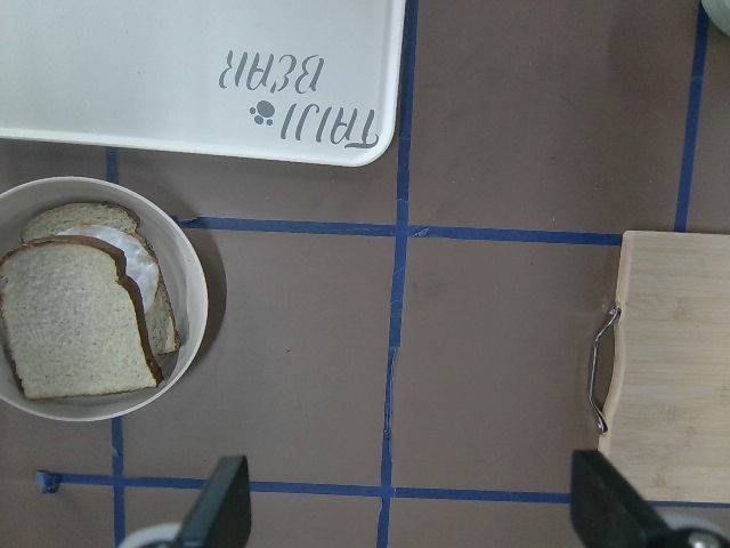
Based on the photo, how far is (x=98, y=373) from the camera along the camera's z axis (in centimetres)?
42.3

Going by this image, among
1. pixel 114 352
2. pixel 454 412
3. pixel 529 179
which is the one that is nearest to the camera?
pixel 114 352

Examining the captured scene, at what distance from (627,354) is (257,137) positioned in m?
0.360

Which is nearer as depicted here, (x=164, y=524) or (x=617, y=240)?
(x=617, y=240)

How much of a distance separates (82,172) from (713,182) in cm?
52.9

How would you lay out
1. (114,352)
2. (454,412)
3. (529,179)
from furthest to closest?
(454,412), (529,179), (114,352)

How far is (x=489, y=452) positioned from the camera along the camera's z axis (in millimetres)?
478

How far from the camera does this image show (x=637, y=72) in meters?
0.431

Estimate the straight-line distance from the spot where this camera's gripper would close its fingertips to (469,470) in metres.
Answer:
0.352

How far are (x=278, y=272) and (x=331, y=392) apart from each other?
0.116 m

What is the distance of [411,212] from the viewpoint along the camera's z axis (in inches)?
17.63

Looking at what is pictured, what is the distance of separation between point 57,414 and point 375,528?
295 millimetres

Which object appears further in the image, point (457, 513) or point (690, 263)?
point (457, 513)

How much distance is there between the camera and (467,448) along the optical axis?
1.567ft

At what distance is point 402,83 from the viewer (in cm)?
43.3

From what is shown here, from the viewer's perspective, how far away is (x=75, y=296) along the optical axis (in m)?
0.409

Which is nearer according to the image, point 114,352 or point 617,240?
point 114,352

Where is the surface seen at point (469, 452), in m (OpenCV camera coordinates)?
(0.092, 0.161, 0.478)

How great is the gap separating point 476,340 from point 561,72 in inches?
9.18

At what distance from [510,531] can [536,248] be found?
10.34 inches

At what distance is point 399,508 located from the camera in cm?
48.6

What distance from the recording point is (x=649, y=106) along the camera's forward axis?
0.435 m

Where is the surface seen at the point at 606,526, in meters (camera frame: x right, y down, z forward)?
(0.056, 0.059, 0.124)

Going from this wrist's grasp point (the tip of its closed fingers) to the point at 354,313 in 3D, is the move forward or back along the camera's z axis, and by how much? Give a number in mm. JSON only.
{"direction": "forward", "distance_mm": 300}

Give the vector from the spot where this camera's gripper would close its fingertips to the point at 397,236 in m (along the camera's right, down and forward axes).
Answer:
(0.014, -0.089, 0.291)

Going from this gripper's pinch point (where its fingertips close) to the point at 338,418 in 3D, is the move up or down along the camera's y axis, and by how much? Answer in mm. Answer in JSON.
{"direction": "down", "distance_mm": 71}

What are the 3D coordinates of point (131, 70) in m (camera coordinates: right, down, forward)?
(-0.190, -0.164, 0.427)
